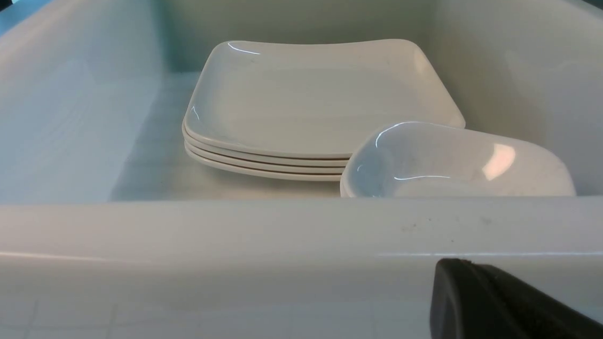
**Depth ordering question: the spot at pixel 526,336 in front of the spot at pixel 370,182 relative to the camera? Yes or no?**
Yes.

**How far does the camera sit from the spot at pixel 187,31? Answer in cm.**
58.0 centimeters.

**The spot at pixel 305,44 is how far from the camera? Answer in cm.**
59.3 centimeters.

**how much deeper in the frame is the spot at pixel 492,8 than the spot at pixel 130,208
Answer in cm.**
31.4 centimeters.

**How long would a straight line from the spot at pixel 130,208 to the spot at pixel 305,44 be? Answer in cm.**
48.7 centimeters.

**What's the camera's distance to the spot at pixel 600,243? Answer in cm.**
13.8 centimeters.

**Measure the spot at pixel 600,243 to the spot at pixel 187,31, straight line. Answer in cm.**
52.8 centimeters.

